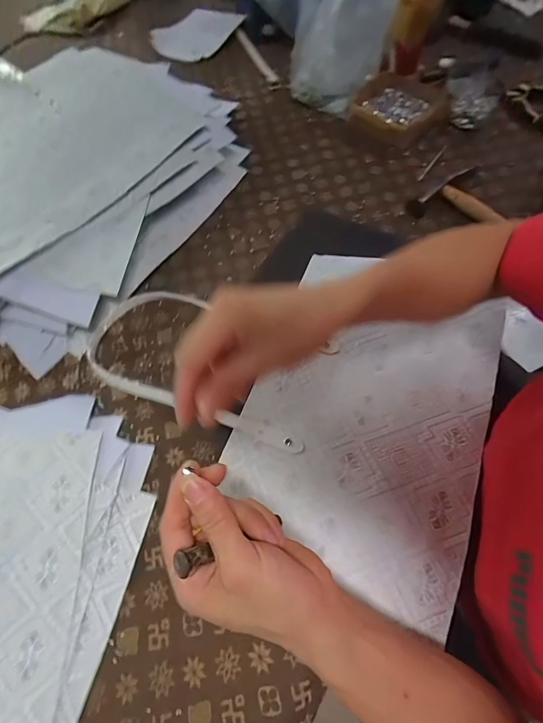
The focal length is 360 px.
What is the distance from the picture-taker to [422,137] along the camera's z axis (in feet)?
2.083

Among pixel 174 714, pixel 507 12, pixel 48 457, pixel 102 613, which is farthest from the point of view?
pixel 507 12

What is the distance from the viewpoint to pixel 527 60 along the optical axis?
0.727 m

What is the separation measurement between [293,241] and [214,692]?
54.5 centimetres

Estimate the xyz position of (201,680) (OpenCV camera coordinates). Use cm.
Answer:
(-6.5, 29.6, 33.1)

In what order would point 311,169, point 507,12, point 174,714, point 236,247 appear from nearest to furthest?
point 174,714 < point 236,247 < point 311,169 < point 507,12

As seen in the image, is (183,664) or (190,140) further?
(190,140)

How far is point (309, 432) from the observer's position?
0.411 metres

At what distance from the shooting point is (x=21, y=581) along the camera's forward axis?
0.363 metres

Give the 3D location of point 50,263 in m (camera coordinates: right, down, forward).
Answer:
(-0.288, -0.128, 0.467)

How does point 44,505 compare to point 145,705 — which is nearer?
point 145,705

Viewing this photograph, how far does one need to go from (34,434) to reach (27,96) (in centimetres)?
51.9

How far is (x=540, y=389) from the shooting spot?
32.5 cm

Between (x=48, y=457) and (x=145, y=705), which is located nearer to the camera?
(x=145, y=705)

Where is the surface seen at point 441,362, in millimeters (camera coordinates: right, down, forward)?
(211, 2, 442)

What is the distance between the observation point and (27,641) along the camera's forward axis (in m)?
0.343

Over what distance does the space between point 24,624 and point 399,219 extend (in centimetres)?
68.6

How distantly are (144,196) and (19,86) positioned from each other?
266mm

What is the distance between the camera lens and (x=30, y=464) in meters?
0.409

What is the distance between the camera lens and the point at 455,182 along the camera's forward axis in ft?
1.881

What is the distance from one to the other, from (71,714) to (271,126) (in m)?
0.864

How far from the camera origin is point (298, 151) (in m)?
0.637

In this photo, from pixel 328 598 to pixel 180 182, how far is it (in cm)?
58.1
